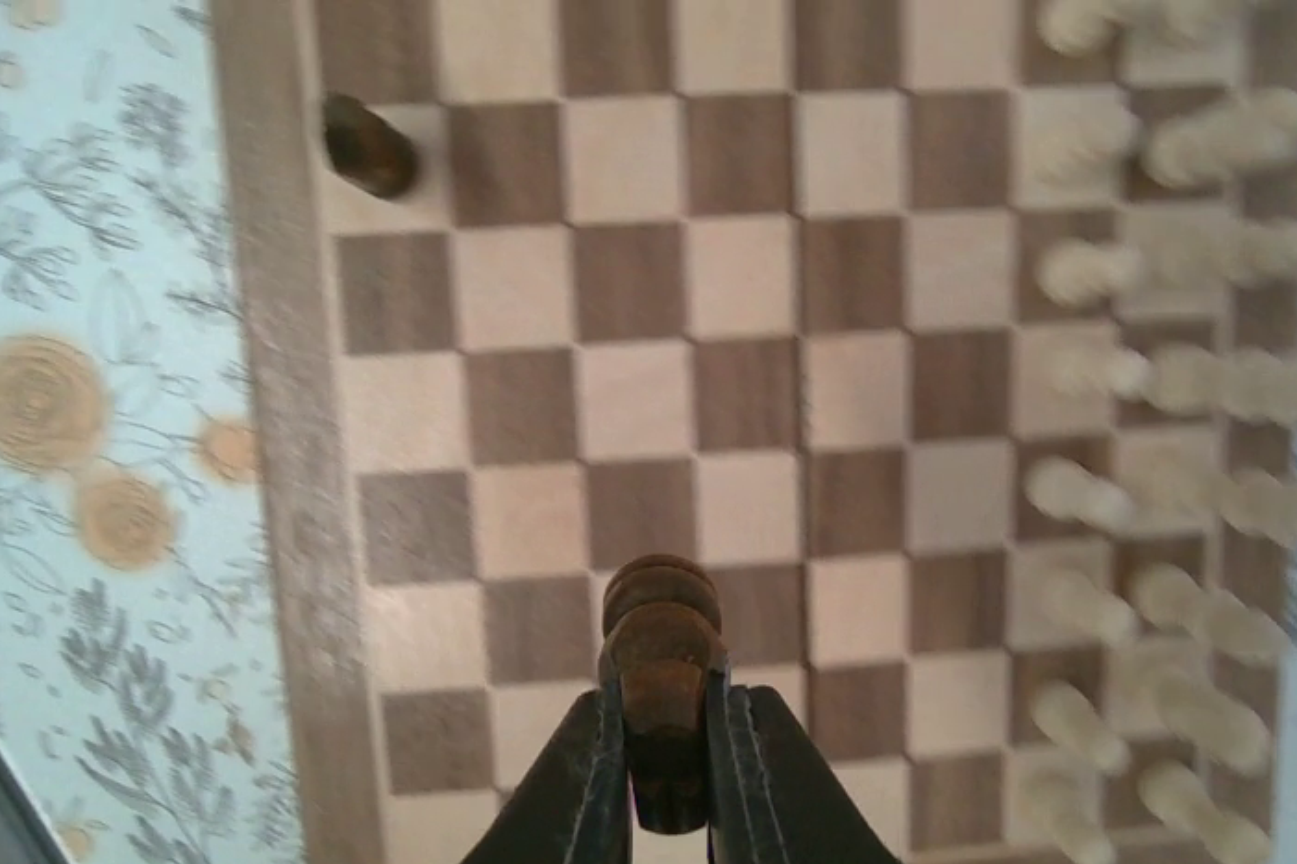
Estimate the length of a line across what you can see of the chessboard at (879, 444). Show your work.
Real span ≈ 26.3 cm
Endpoints: (341, 444), (1286, 444)
Span in pixels = 1286 − 341 = 945 px
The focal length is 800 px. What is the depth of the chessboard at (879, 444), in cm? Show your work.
Distance = focal length × real span / span in pixels = 800 × 26.3 / 945 = 22.3 cm
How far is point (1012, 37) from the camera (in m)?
0.20
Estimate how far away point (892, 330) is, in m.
0.21
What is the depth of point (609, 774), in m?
0.07
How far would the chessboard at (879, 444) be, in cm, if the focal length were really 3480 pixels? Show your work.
Distance = focal length × real span / span in pixels = 3480 × 26.3 / 945 = 96.9 cm
